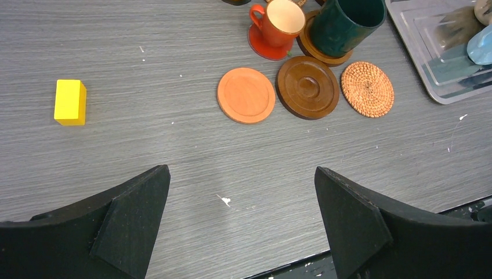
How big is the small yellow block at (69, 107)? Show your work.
Physical span ≈ 5.5 cm
Endpoints: (69, 125), (71, 79)
Span in the image = √((71 - 69)² + (125 - 79)²) = 46 px
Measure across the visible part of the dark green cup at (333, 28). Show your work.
Physical span ≈ 10.3 cm
Endpoints: (310, 28), (376, 28)
Span in the image = 376 - 310 = 66 px
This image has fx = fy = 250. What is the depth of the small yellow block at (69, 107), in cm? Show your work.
Depth = focal length · physical span / span in the image = 250 · 5.5 / 46 = 29.9 cm
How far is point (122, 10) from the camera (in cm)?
36.7
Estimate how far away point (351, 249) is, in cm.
10.0
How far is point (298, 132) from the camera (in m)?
0.389
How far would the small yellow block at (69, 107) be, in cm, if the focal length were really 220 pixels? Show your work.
Depth = focal length · physical span / span in the image = 220 · 5.5 / 46 = 26.3 cm
